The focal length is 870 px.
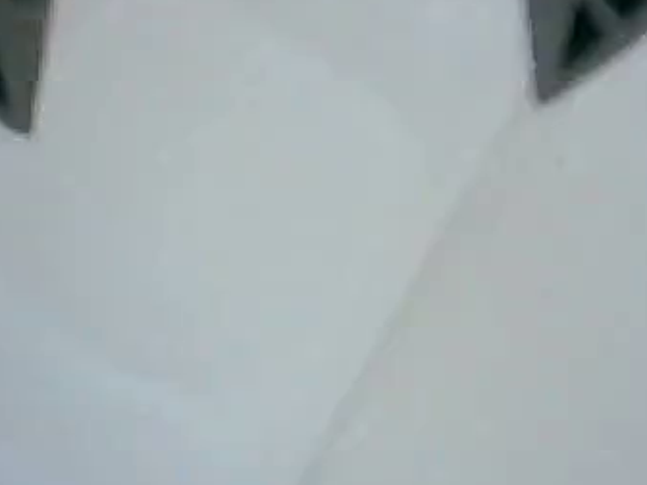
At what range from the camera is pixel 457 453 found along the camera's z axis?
273 mm

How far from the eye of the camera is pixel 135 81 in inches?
9.70

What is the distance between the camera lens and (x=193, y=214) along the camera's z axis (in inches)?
9.96

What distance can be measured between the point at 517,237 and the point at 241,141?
0.086m

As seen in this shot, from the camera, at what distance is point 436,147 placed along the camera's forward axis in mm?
262

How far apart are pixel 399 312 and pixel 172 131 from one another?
86mm

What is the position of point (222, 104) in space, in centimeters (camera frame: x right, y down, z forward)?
(-2.9, -4.0, 25.1)

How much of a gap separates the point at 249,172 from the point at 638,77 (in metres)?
0.115

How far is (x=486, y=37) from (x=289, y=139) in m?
0.063

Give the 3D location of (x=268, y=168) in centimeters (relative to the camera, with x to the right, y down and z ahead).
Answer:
(-1.6, -2.2, 25.5)

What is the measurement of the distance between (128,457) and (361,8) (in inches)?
5.83

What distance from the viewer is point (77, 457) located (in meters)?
0.255

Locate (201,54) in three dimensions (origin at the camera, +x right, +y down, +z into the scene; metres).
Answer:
(-0.035, -0.054, 0.249)

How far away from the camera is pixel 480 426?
273mm

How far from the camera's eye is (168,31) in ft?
0.809

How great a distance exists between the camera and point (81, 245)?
9.80 inches

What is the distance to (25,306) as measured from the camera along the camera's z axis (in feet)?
0.814

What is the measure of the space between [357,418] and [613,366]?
0.079 m
